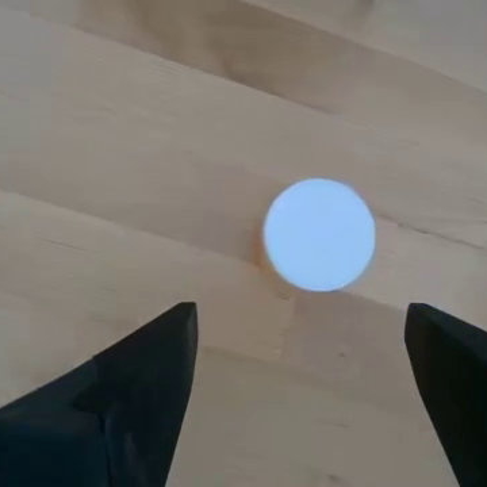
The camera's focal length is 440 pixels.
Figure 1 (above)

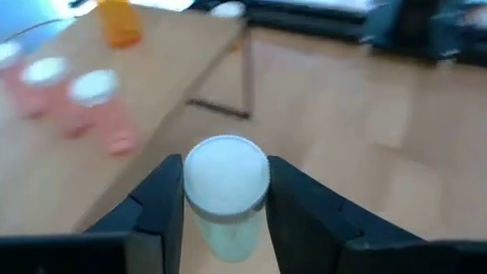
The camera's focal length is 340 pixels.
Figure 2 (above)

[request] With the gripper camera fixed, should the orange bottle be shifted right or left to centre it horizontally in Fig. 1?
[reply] left
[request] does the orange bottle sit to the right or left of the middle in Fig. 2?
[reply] left
